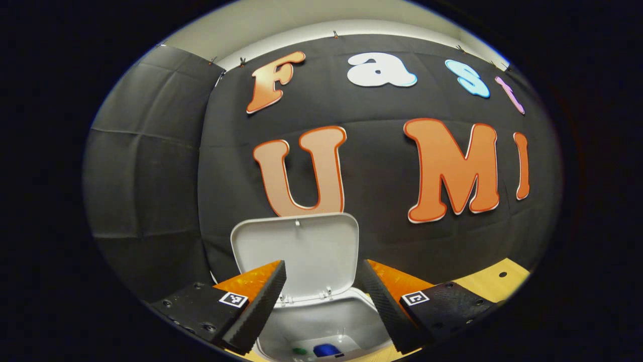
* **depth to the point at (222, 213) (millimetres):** 559
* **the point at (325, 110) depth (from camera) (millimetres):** 484
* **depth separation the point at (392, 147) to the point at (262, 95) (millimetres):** 154
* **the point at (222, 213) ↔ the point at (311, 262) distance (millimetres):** 495
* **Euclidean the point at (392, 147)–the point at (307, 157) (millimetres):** 260
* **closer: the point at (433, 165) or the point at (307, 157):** point at (433, 165)
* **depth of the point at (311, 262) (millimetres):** 246
